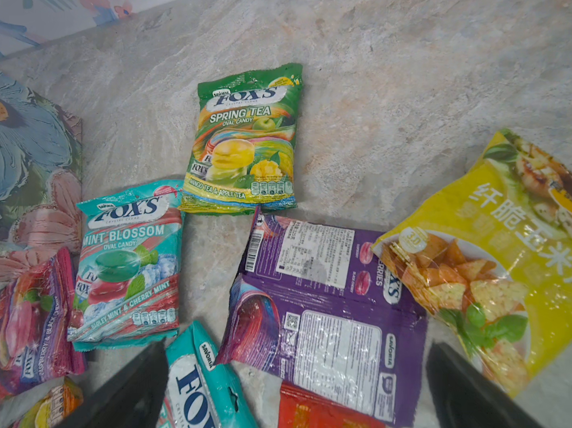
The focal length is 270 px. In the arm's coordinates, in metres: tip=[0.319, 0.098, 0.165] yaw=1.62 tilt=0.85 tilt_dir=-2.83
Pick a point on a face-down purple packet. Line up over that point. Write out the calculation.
Face-down purple packet: pixel (330, 308)
Going straight down, the gripper lands at: (343, 330)
Error right in the image ≈ -0.009 m
Error up in the image ≈ 0.015 m
Image right, in the arm's axes = (cos(yaw), sin(yaw)) = (cos(1.62), sin(1.62)) = (-0.049, 0.999)
Image up, in the arm's axes = (-sin(yaw), cos(yaw)) = (-0.999, -0.049)
Move = error right * image right + error up * image up = -0.009 * (-0.049, 0.999) + 0.015 * (-0.999, -0.049) = (-0.015, -0.010) m
Target = tip + move = (0.319, 0.098) + (-0.015, -0.010) = (0.304, 0.088) m
Distance to move = sqrt((-0.015)^2 + (-0.010)^2) = 0.018 m
Lined up before moving (within 0.02 m)? 0.018 < 0.02, so yes
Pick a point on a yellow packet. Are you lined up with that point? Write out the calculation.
Yellow packet: pixel (519, 254)
Going straight down, the gripper lands at: (343, 330)
Error right in the image ≈ 0.125 m
Error up in the image ≈ 0.047 m
Image right, in the arm's axes = (cos(yaw), sin(yaw)) = (cos(1.62), sin(1.62)) = (-0.049, 0.999)
Image up, in the arm's axes = (-sin(yaw), cos(yaw)) = (-0.999, -0.049)
Move = error right * image right + error up * image up = 0.125 * (-0.049, 0.999) + 0.047 * (-0.999, -0.049) = (-0.053, 0.123) m
Target = tip + move = (0.319, 0.098) + (-0.053, 0.123) = (0.266, 0.221) m
Distance to move = sqrt((-0.053)^2 + 0.123^2) = 0.134 m
Lined up (within 0.02 m)? 0.134 >= 0.02, so no
